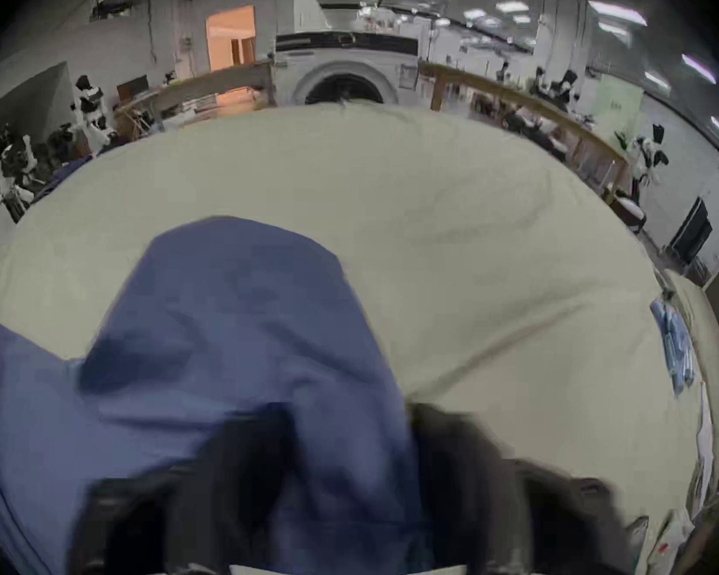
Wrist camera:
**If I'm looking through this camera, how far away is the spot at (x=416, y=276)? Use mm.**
about 162 mm

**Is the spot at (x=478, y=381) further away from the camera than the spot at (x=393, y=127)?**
no

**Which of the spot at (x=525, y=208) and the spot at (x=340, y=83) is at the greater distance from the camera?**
the spot at (x=340, y=83)

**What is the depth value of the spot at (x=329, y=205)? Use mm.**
about 205 mm

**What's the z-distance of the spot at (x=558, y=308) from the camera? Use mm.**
about 157 mm

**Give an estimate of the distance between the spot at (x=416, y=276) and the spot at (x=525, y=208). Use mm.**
about 208 mm

